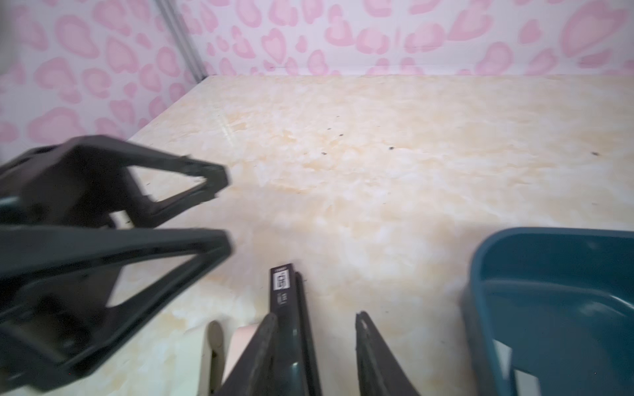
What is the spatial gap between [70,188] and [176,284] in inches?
3.01

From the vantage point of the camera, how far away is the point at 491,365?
0.414 ft

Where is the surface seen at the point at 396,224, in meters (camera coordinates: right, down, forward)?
(0.097, 0.030, 0.265)

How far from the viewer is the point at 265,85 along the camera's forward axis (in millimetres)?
567

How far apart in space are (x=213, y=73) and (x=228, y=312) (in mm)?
729

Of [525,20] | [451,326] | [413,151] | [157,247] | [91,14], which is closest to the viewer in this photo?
[157,247]

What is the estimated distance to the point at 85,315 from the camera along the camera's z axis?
0.299ft

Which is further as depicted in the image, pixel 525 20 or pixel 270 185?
pixel 525 20

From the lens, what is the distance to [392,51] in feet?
1.620

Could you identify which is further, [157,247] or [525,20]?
[525,20]

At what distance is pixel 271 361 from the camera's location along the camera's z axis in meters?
0.087

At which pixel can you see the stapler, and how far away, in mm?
(284, 309), 184 mm

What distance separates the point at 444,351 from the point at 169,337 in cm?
26.3

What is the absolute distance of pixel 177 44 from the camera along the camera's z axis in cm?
64.9

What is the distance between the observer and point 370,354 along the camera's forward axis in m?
0.070

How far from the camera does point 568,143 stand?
0.979 feet

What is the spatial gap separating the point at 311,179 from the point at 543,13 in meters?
0.477

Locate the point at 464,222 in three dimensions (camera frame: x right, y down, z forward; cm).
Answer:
(17.0, 2.6, 25.3)

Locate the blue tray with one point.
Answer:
(481,274)
